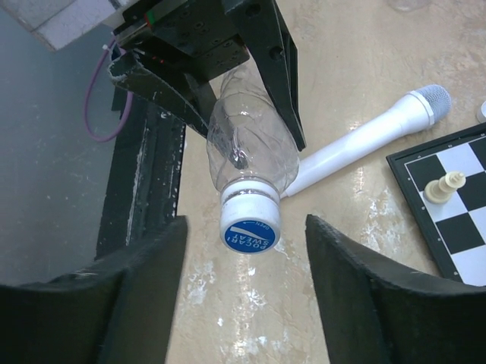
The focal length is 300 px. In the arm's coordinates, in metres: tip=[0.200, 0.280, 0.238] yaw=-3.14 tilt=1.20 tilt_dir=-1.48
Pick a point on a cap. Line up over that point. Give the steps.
Cap: at (250, 210)
Going straight down, the gripper lands at: (246, 222)
Offset right in the image ≈ 0.006 m
Offset up in the image ≈ 0.002 m
Image right, in the arm's axes = (cos(yaw), sin(yaw)) = (cos(-3.14), sin(-3.14)) = (-1.000, -0.002)
Image up, in the arm's axes = (-sin(yaw), cos(yaw)) = (0.002, -1.000)
Move = offset right × image right + offset up × image up = 0.006 × (-1.000, -0.002) + 0.002 × (0.002, -1.000) = (-0.006, -0.002) m
New position = tip + move = (0.200, 0.280) + (-0.006, -0.002) = (0.194, 0.278) m
Length of the move = √((-0.006)² + (-0.002)²) = 0.006 m
Lined up to begin with (within 0.02 m)? 0.006 < 0.02, so yes
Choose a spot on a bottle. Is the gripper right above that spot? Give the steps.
Bottle: at (252, 148)
Going straight down, the gripper lands at: (246, 222)
Offset right in the image ≈ 0.003 m
Offset up in the image ≈ 0.042 m
Image right, in the arm's axes = (cos(yaw), sin(yaw)) = (cos(-3.14), sin(-3.14)) = (-1.000, -0.002)
Image up, in the arm's axes = (-sin(yaw), cos(yaw)) = (0.002, -1.000)
Move = offset right × image right + offset up × image up = 0.003 × (-1.000, -0.002) + 0.042 × (0.002, -1.000) = (-0.003, -0.042) m
New position = tip + move = (0.200, 0.280) + (-0.003, -0.042) = (0.197, 0.238) m
Length of the move = √((-0.003)² + (-0.042)²) = 0.042 m
Lined up (within 0.02 m)? 0.042 ≥ 0.02, so no
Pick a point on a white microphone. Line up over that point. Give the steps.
White microphone: at (426, 105)
Going straight down, the gripper lands at: (246, 222)
Offset right in the image ≈ 0.162 m
Offset up in the image ≈ 0.155 m
Image right, in the arm's axes = (cos(yaw), sin(yaw)) = (cos(-3.14), sin(-3.14)) = (-1.000, -0.002)
Image up, in the arm's axes = (-sin(yaw), cos(yaw)) = (0.002, -1.000)
Move = offset right × image right + offset up × image up = 0.162 × (-1.000, -0.002) + 0.155 × (0.002, -1.000) = (-0.162, -0.155) m
New position = tip + move = (0.200, 0.280) + (-0.162, -0.155) = (0.038, 0.125) m
Length of the move = √((-0.162)² + (-0.155)²) = 0.224 m
Lined up to begin with (within 0.02 m)? 0.224 ≥ 0.02, so no
